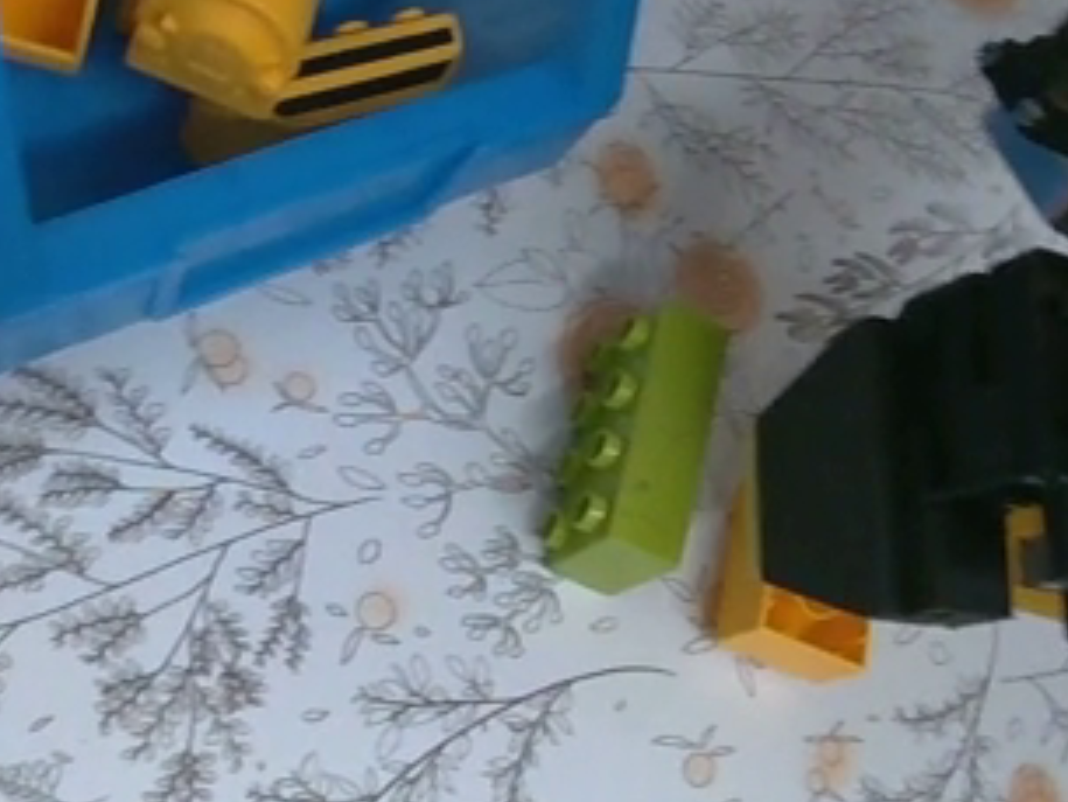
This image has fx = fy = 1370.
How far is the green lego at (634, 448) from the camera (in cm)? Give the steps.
True size ≈ 7.0 cm
Endpoints: (602, 594), (666, 306)
Size in the image = sqrt((666 - 602)^2 + (594 - 306)^2) = 295 px
Depth = focal length * true size / size in the image = 1370 * 7.0 / 295 = 32.5 cm
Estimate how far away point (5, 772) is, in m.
0.27
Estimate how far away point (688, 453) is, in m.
0.32
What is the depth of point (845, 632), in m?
0.33
